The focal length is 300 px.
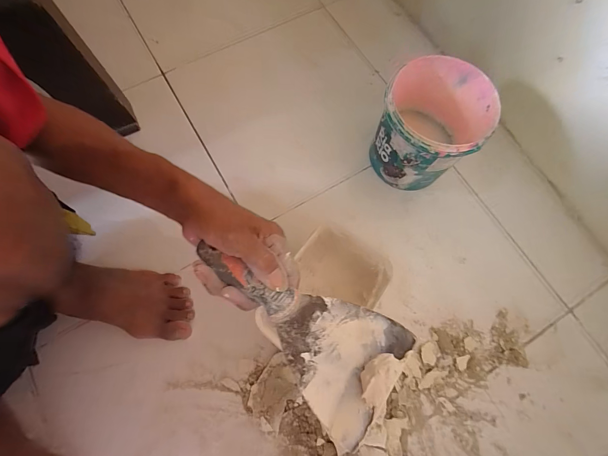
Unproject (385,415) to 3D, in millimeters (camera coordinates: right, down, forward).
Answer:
(125, 286, 455)

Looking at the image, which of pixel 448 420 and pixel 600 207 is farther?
pixel 600 207

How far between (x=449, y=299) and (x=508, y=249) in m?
0.153

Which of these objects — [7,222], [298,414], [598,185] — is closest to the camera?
[7,222]

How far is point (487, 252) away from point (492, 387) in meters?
0.220

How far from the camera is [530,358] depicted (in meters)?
0.487

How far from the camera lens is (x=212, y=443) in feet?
1.459

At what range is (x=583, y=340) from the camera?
0.500 metres

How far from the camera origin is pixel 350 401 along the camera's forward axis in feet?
0.694

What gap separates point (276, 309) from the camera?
0.241 metres

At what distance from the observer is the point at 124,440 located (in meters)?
0.438

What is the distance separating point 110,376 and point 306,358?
1.329ft

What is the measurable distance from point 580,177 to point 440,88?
1.010ft

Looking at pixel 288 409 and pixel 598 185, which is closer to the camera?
pixel 288 409

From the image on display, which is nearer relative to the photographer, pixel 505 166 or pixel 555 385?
pixel 555 385

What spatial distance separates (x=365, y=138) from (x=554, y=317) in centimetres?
49.2

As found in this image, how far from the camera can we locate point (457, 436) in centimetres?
45.4

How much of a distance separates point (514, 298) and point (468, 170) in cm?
24.4

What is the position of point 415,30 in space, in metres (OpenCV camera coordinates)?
(0.245, -0.433, 0.654)

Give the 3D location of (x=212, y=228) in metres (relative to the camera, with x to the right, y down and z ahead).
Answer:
(-0.079, 0.001, 0.257)

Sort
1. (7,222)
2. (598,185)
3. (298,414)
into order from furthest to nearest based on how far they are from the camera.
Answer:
(598,185) > (298,414) > (7,222)

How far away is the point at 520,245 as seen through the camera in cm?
55.4

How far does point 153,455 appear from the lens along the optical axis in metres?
0.437
